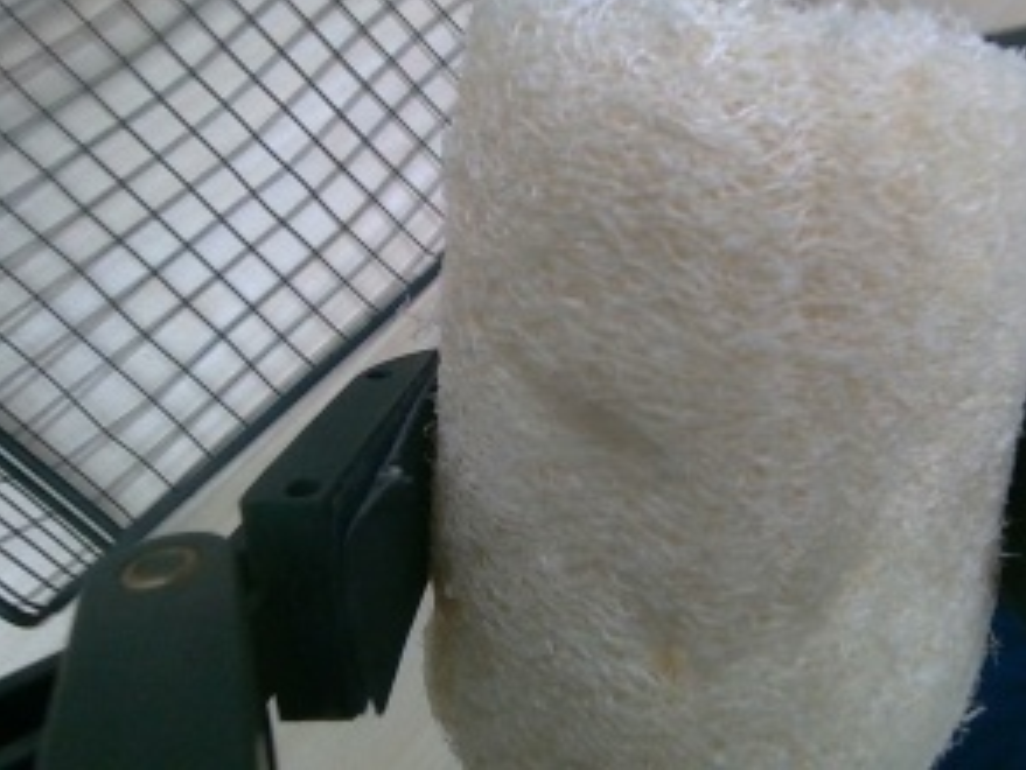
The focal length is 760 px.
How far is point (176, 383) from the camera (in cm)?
22.6
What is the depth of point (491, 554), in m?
0.073
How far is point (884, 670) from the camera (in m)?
0.070
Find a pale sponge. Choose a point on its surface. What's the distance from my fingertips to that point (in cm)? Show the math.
Where the fingertips would meet: at (692, 400), depth ≈ 11.4 cm
Pale sponge: at (754, 166), depth ≈ 5.8 cm
Ahead = object depth - fingertip depth = 5.8 - 11.4 = -5.6 cm
Right of the fingertips ≈ 0.0 cm
Down from the fingertips ≈ -2.2 cm
Distance = √(ahead² + right² + down²) = √((-5.6)² + 0.0² + (-2.2)²) = 6.0 cm
